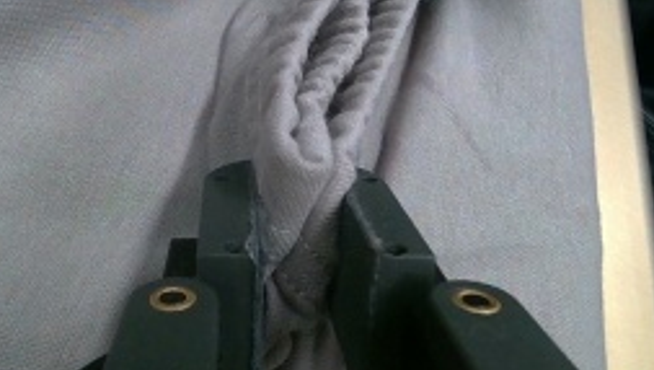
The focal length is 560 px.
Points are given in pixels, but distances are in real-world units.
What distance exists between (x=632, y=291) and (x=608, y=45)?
8.2 cm

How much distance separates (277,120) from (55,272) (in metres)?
0.050

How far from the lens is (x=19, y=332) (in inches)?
3.65

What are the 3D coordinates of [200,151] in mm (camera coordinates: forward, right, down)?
(106, -25, -6)

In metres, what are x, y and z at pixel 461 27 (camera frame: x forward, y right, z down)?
(0.163, 0.037, -0.044)

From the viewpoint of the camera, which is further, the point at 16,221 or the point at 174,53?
the point at 174,53

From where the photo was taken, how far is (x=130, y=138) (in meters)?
0.101

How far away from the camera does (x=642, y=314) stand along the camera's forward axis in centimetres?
15.1

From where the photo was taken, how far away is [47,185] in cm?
10.7

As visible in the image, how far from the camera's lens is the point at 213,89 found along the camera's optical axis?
12.0 cm

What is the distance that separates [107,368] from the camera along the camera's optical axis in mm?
56

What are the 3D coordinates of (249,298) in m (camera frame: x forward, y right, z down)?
(0.077, -0.011, 0.016)

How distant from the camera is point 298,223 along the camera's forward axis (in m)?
0.095

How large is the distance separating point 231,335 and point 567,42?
14.5cm

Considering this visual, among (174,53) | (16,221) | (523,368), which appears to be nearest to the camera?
(523,368)

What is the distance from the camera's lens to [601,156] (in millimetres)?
169

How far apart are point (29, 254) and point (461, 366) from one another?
79 mm

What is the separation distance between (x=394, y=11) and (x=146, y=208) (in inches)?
2.84

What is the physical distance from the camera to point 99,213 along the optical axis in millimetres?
97

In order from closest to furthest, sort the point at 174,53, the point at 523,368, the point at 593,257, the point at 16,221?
the point at 523,368 < the point at 16,221 < the point at 174,53 < the point at 593,257

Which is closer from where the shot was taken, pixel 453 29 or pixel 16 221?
pixel 16 221

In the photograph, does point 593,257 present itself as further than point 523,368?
Yes

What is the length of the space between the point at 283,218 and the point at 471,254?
0.144ft
